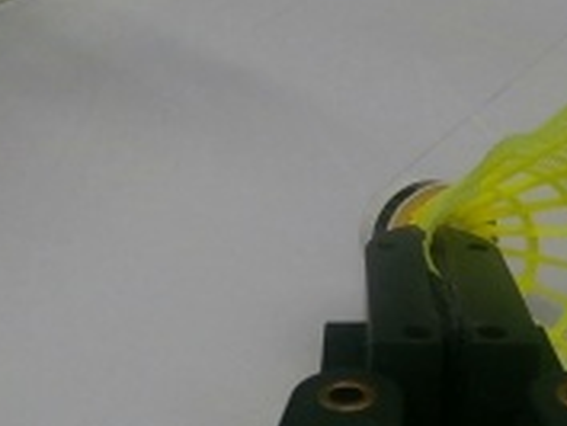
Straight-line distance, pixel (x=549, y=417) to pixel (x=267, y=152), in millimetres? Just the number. 182
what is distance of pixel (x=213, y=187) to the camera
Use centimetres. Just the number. 23.1
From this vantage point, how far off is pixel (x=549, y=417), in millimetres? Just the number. 65
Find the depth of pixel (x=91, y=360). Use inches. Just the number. 7.2
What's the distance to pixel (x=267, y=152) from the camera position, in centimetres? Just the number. 24.0
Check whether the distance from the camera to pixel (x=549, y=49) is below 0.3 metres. yes
